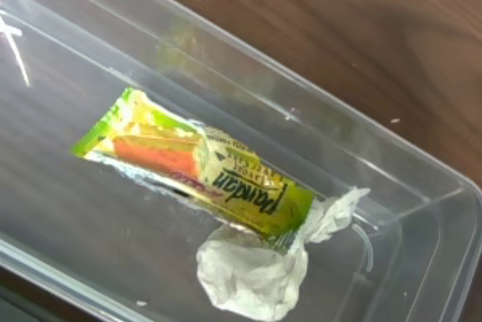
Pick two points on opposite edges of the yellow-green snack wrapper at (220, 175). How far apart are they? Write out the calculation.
Real span: about 13.4 cm
Endpoints: (101, 119), (305, 216)
Apparent span = sqrt((305 - 101)^2 + (216 - 119)^2) = 226 px
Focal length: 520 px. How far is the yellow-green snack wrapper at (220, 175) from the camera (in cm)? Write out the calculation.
Depth = focal length * real span / apparent span = 520 * 13.4 / 226 = 30.8 cm
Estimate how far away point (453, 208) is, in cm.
26.5
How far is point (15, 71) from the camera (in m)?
0.312
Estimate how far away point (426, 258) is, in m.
0.283
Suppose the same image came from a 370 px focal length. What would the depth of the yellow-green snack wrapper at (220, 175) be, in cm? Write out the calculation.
Depth = focal length * real span / apparent span = 370 * 13.4 / 226 = 21.9 cm
